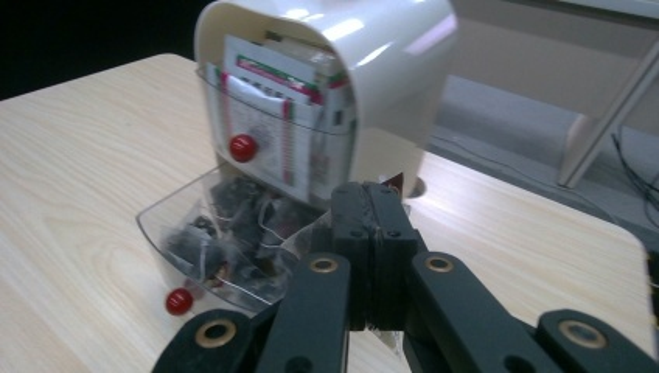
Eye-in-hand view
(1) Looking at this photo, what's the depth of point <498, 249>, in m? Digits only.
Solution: 0.341
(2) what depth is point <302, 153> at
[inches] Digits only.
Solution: 7.6
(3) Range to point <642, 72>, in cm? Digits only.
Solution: 112.2
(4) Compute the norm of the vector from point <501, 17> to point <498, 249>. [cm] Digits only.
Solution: 125.6
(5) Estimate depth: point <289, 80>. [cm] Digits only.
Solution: 20.1
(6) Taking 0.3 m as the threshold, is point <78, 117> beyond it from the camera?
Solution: yes
